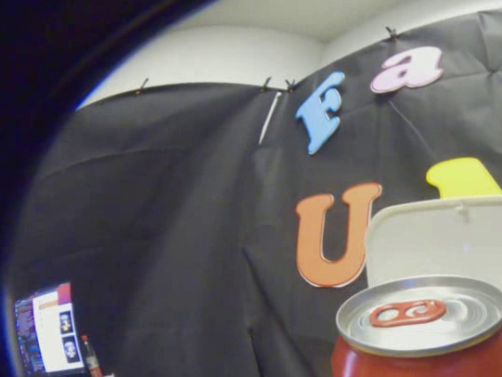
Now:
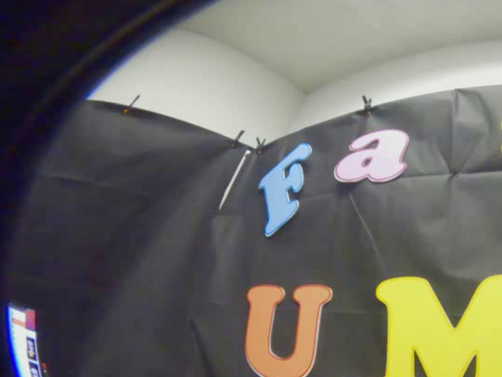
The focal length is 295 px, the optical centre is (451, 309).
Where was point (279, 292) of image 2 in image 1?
[328, 198]
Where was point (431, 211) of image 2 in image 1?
[474, 101]
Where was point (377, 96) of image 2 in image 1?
[400, 26]
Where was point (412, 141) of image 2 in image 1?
[445, 52]
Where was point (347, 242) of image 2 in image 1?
[394, 141]
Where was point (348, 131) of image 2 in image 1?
[378, 56]
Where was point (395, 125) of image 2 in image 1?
[425, 44]
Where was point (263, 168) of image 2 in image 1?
[297, 101]
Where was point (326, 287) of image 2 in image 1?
[375, 184]
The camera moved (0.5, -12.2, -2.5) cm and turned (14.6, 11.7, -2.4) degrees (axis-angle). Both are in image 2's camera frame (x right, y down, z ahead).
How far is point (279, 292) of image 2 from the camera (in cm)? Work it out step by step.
Match in image 1: (328, 198)
Lens distortion: too large to triangulate
Depth by eye ≈ 73.3 cm
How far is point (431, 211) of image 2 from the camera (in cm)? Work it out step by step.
Match in image 1: (474, 101)
Lens distortion: too large to triangulate
Depth by eye ≈ 65.5 cm
